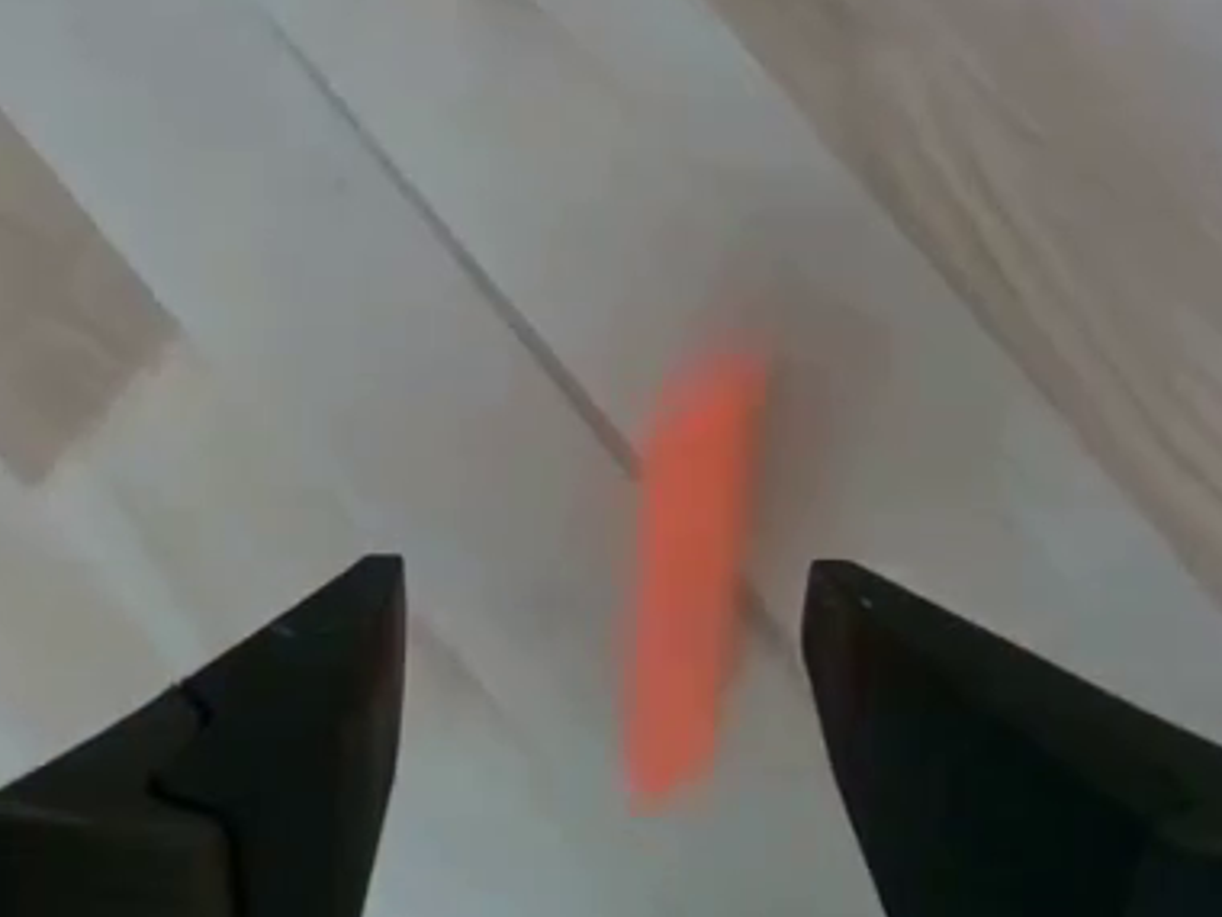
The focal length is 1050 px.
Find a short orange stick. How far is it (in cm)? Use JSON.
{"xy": [693, 612], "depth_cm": 14.6}
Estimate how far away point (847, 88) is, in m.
0.123
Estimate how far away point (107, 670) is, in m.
0.185
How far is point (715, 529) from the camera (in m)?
0.142
